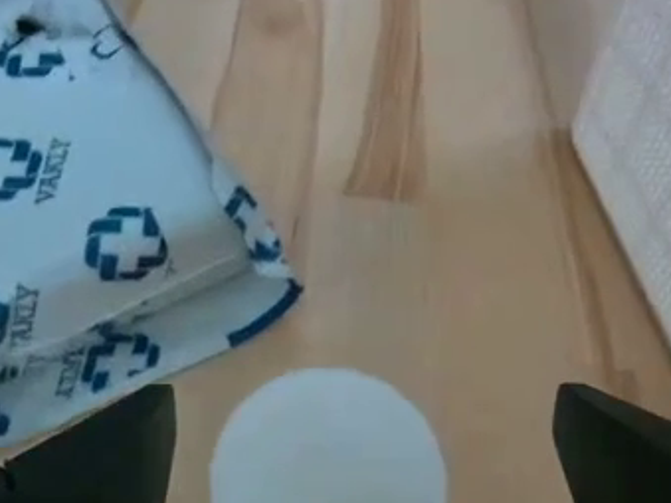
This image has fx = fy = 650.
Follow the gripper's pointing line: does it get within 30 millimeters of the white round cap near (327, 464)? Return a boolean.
true
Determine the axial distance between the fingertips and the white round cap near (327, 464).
0.9 centimeters in the pointing direction.
